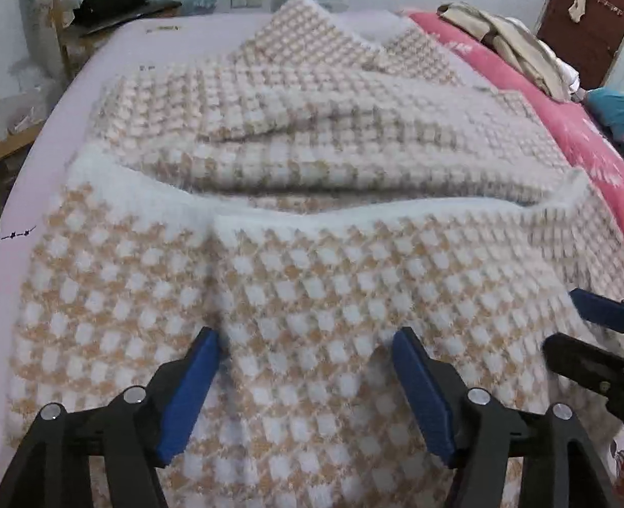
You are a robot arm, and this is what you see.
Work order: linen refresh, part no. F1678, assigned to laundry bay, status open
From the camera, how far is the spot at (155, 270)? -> 11.2 centimetres
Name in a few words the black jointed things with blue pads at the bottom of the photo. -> robot gripper fingers
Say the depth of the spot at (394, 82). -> 21.3 centimetres
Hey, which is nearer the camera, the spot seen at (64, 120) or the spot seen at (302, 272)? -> The spot seen at (302, 272)
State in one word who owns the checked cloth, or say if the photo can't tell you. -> Unknown
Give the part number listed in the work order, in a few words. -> F1678
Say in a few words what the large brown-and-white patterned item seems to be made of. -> soft, fuzzy fabric
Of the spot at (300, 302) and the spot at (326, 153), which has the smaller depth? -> The spot at (300, 302)
